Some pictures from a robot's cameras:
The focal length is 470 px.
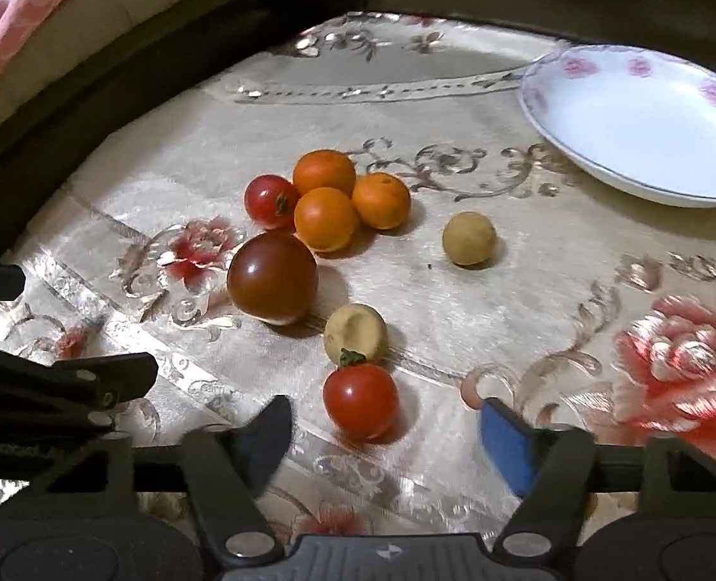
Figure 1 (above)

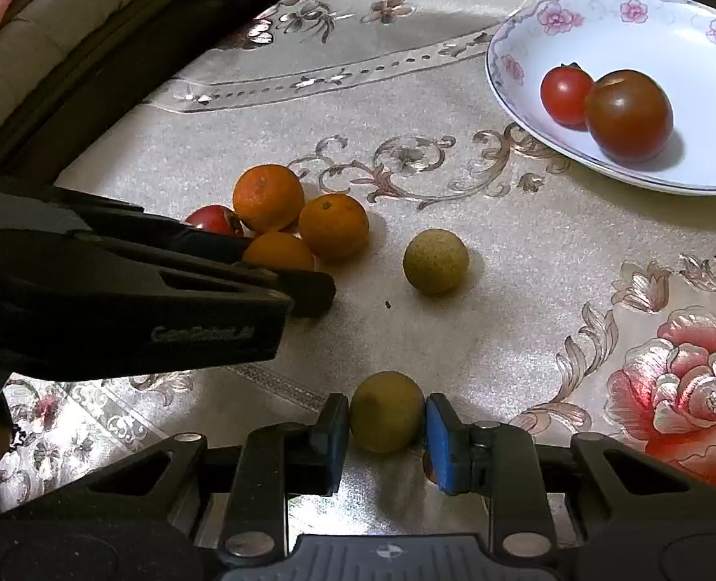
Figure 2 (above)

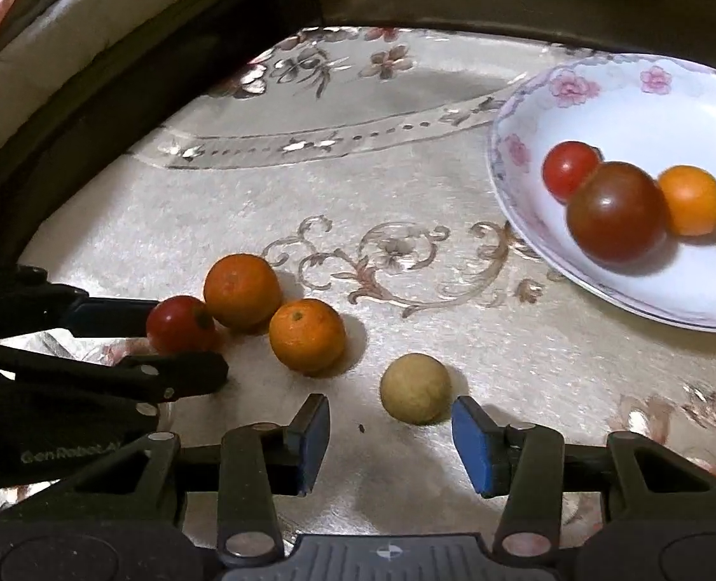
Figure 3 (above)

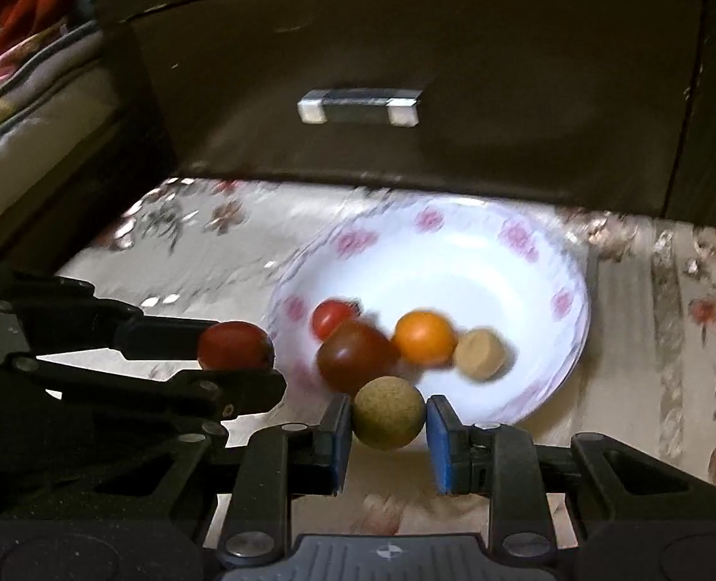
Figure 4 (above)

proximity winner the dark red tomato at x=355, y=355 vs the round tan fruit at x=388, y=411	The round tan fruit.
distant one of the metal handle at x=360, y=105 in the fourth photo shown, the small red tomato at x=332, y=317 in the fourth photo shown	The metal handle.
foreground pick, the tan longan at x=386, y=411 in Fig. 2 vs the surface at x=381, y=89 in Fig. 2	The tan longan at x=386, y=411 in Fig. 2.
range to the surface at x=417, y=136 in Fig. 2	9.6 inches.
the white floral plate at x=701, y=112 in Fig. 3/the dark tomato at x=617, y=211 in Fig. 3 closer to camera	The dark tomato.
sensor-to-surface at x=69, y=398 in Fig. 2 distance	8.6 inches.
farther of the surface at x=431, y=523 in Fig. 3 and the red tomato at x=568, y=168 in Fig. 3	The red tomato at x=568, y=168 in Fig. 3.
